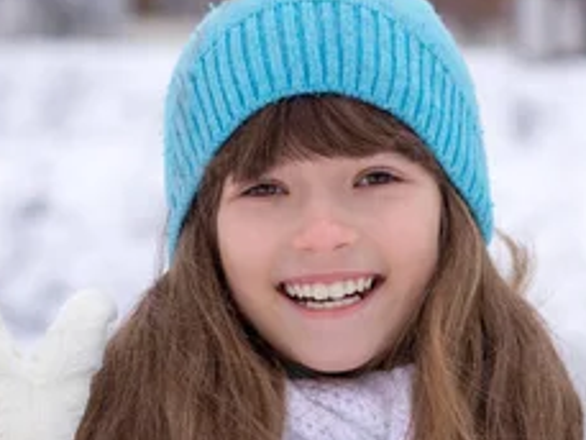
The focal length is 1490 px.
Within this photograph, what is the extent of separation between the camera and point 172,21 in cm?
3341

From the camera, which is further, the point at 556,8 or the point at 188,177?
the point at 556,8

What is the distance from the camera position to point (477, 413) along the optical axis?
62.4 inches

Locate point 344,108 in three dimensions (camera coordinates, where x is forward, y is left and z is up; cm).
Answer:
(156, -5, 11)

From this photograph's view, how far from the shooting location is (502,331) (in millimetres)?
1630

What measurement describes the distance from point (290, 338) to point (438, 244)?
0.19 meters

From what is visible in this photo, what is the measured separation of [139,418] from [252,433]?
130mm

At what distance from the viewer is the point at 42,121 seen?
31.4 feet

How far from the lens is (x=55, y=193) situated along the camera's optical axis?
21.1ft

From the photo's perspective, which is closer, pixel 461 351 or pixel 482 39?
pixel 461 351

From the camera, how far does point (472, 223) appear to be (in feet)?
5.36

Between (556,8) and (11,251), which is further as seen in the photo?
(556,8)

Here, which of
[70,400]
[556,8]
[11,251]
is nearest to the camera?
[70,400]

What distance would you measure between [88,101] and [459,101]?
830cm

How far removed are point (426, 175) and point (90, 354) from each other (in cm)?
40

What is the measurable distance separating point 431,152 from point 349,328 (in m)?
0.21

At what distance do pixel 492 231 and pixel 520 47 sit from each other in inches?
476

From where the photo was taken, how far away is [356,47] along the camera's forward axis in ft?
5.13

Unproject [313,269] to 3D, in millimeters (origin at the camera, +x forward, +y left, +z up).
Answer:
(1532, -21, -51)

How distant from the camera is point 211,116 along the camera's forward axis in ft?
5.23

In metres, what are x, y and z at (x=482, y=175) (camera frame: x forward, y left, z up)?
(1.68, -0.21, 0.05)

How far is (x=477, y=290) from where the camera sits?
162 centimetres

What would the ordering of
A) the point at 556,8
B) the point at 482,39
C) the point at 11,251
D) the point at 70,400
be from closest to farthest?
the point at 70,400 → the point at 11,251 → the point at 556,8 → the point at 482,39
